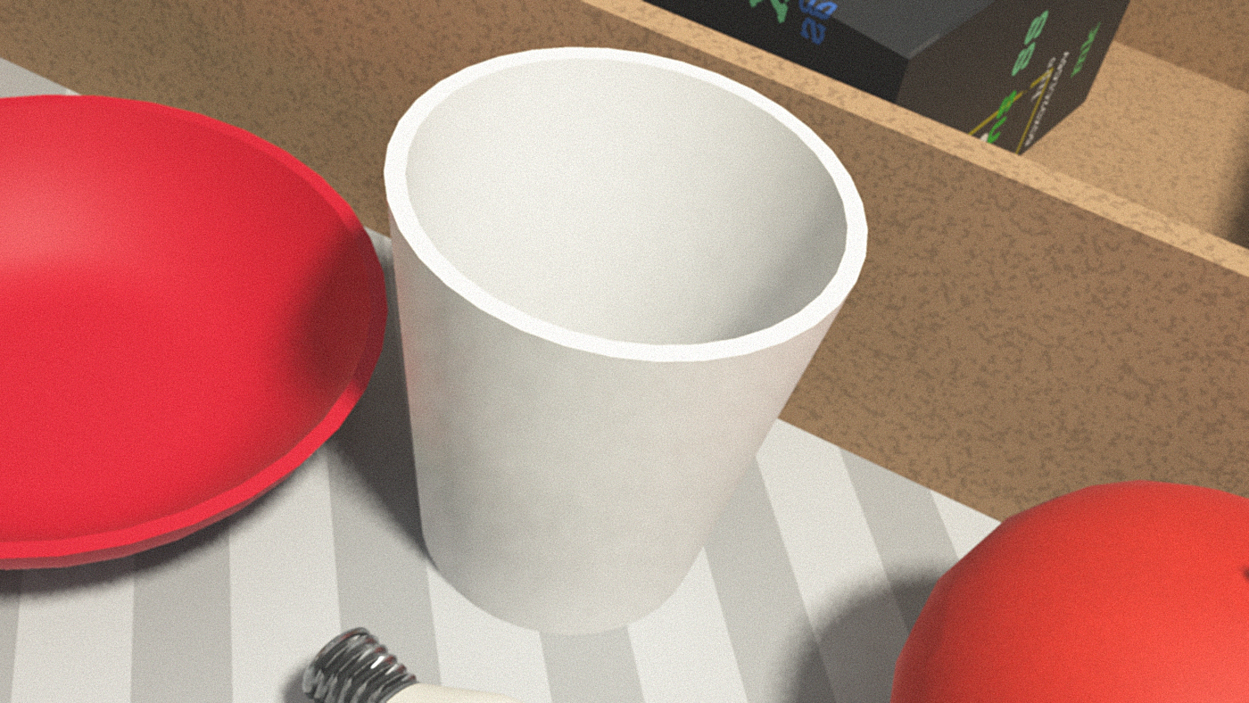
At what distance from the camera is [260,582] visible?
0.27 meters

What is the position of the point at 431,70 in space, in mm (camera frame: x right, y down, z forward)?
(-38, -55, 305)

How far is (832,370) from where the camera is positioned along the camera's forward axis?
0.30 m

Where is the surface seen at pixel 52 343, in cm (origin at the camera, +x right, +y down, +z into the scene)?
(-10.9, -0.2, 29.6)

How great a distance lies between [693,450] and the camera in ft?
0.76

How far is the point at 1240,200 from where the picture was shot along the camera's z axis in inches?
15.65

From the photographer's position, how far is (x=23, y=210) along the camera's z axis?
0.31 m

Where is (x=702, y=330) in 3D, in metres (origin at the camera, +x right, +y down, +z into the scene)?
(0.014, -0.004, 0.281)

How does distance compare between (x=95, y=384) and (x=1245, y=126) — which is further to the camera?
(x=1245, y=126)

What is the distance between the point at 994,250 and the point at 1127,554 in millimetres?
76

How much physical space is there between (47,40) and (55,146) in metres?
0.05

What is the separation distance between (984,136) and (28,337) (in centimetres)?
21.0

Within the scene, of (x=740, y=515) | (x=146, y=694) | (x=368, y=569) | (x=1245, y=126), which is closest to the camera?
(x=146, y=694)

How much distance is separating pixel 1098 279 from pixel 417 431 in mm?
118

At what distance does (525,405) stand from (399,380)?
9.2 centimetres

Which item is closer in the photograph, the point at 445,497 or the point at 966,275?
the point at 445,497

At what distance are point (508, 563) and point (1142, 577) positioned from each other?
0.333 ft

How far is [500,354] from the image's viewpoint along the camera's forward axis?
0.711 feet

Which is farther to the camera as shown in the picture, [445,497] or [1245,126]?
[1245,126]

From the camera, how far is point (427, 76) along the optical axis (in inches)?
12.06

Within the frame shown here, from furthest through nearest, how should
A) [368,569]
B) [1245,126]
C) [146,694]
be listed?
[1245,126], [368,569], [146,694]

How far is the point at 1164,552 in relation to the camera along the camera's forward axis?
0.21m

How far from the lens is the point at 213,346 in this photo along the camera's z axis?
30.2 centimetres
